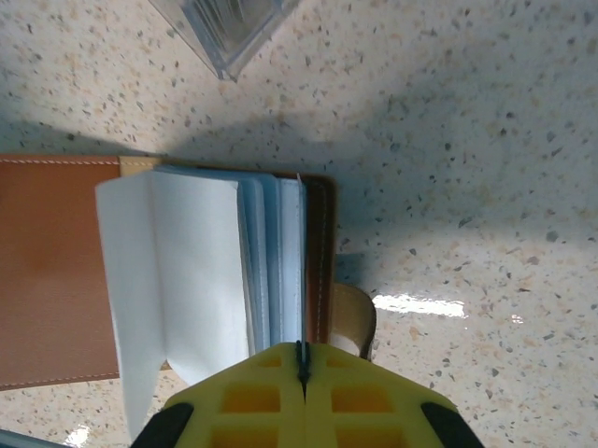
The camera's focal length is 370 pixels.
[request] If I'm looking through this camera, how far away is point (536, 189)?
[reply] about 12.3 cm
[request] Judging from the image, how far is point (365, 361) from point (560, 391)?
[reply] about 10.9 cm
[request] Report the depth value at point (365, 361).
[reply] about 7.8 cm
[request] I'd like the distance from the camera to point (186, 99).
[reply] about 14.9 cm
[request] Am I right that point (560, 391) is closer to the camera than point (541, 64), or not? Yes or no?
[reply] no
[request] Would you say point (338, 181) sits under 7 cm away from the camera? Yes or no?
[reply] no
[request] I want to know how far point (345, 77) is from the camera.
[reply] about 13.1 cm
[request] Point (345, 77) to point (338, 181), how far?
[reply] about 3.7 cm
